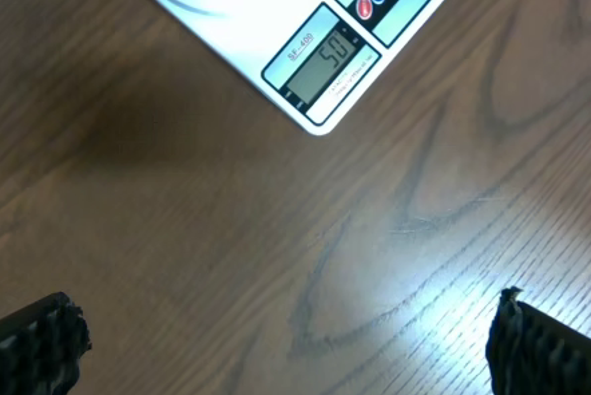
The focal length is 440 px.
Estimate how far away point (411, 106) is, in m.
0.314
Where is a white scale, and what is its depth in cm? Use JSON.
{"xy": [308, 22], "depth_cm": 29.6}
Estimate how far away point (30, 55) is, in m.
0.317
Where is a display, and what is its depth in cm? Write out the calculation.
Position in the image: (334, 51)
Opposite edges: (297, 95), (346, 38)
Size in pixels = sqrt((346 - 297)^2 + (95 - 38)^2) = 75 px
True size: about 5.2 cm
Distance = focal length * true size / size in pixels = 440 * 5.2 / 75 = 30.5 cm
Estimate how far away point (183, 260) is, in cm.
31.0
